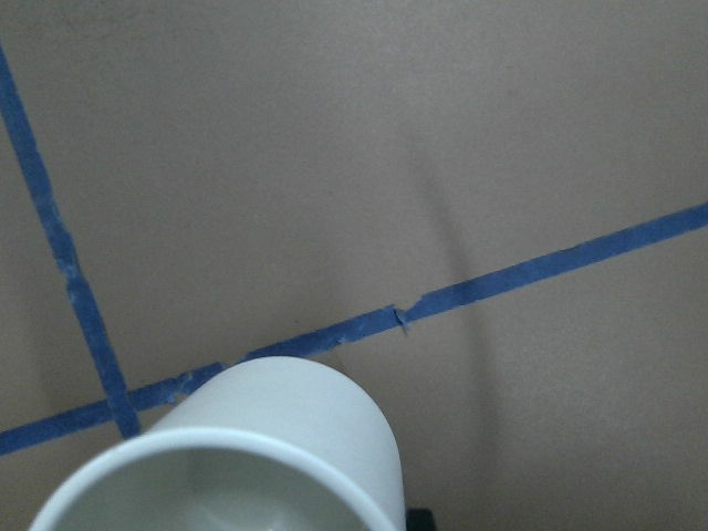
the spot at (392, 19)–the spot at (326, 337) distance (millimetres)	135
depth to the spot at (329, 85) (millimetres)	212
the spot at (37, 193) camera distance (millimetres)	213
